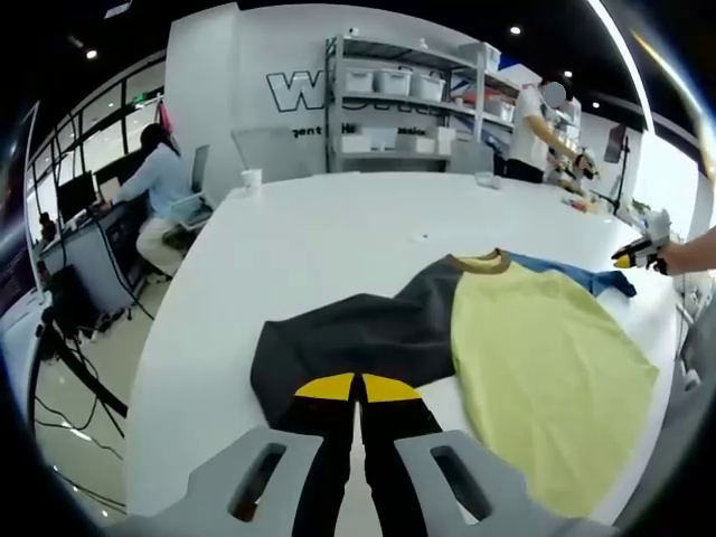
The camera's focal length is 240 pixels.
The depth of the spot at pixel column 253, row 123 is 188cm.
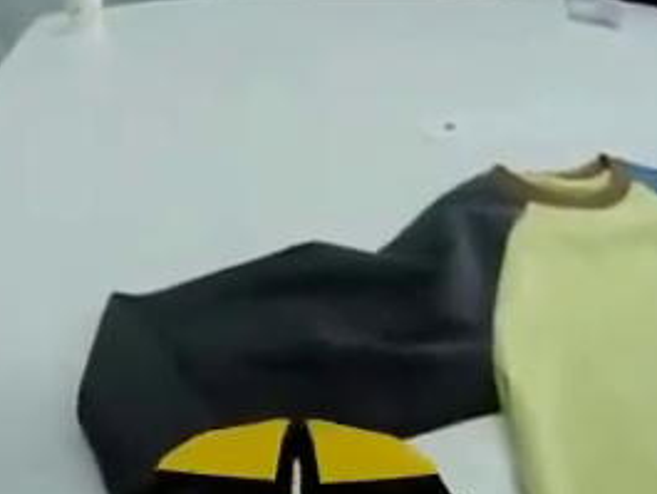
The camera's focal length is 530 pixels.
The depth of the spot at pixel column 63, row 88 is 52cm.
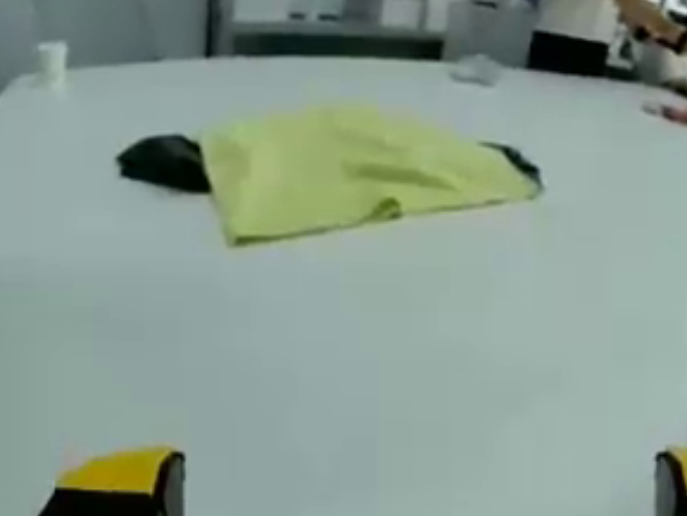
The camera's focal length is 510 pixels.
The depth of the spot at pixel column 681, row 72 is 176cm.
